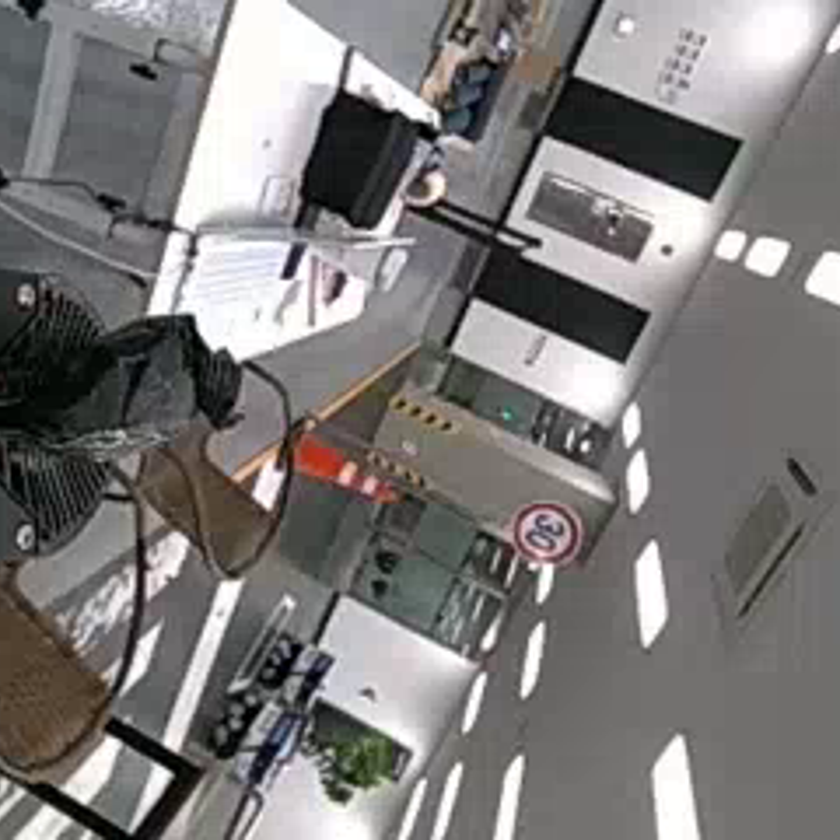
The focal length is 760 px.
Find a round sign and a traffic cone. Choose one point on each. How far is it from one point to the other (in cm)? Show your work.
Round sign: pixel (551, 526), depth ≈ 484.6 cm
Traffic cone: pixel (323, 463), depth ≈ 499.0 cm
Difference across the image ≈ 151.3 cm
Depth difference = 499.0 - 484.6 = 14.4 cm
Distance = √(difference across the image² + depth difference²) = √(151.3² + 14.4²) = 152.0 cm
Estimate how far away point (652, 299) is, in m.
9.736
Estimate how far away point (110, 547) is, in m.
3.218
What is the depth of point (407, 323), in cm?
791.1
